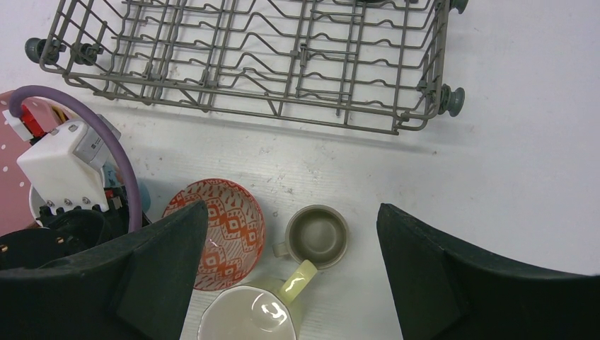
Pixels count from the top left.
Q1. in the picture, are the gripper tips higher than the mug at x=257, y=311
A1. Yes.

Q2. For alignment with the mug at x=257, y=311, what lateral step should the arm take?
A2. Just about 3.3 cm to the left.

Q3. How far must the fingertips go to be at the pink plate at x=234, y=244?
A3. 22.1 cm.

